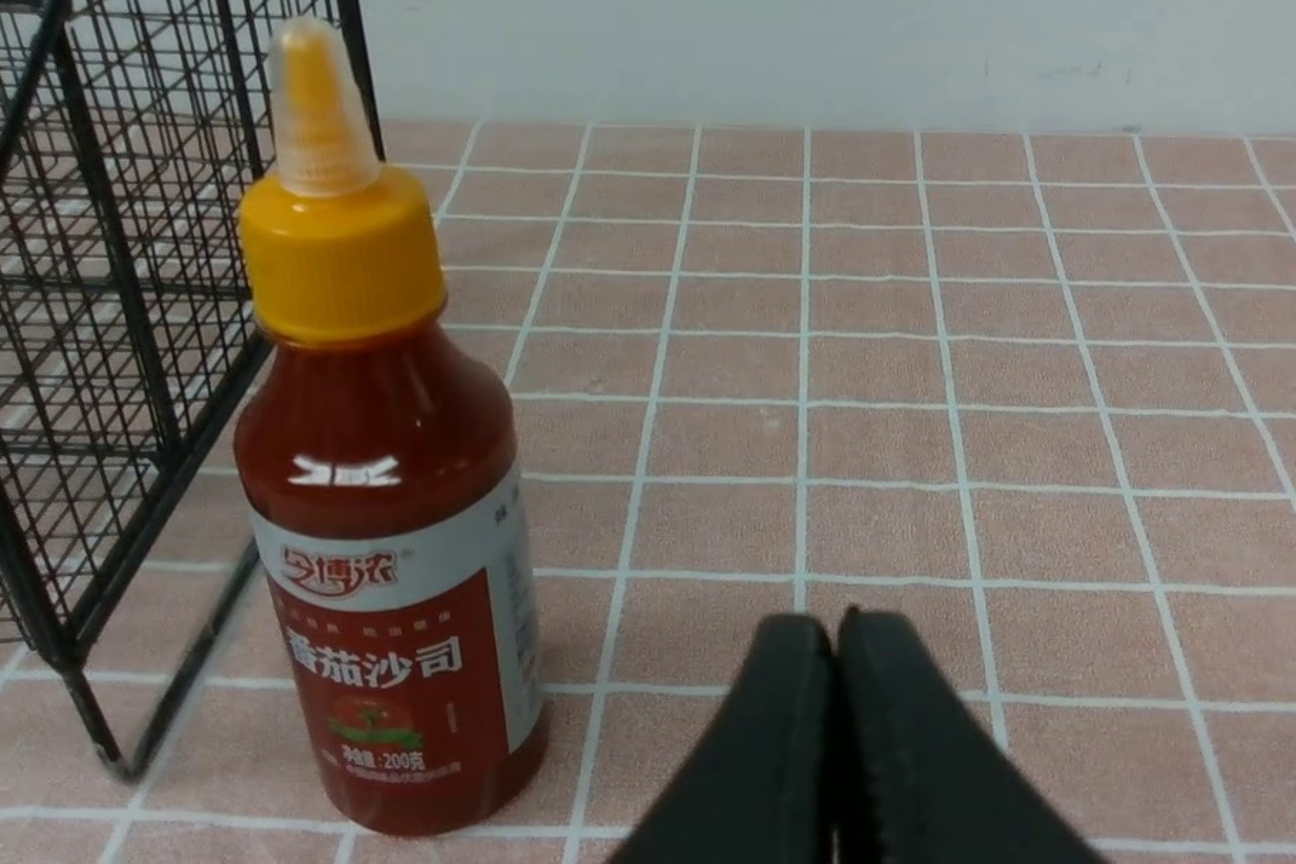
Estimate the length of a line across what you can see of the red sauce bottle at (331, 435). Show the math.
Actual size ≈ 4.8 cm
Edges: (236, 461), (505, 390)
Size in pixels = √((505 - 236)² + (461 - 390)²) = 278 px
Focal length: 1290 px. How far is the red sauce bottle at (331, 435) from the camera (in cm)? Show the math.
Depth = focal length × actual size / size in pixels = 1290 × 4.8 / 278 = 22.3 cm
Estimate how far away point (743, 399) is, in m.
0.420
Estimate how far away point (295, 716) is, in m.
0.309
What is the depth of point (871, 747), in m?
0.090
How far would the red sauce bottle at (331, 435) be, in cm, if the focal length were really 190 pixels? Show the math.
Depth = focal length × actual size / size in pixels = 190 × 4.8 / 278 = 3.3 cm
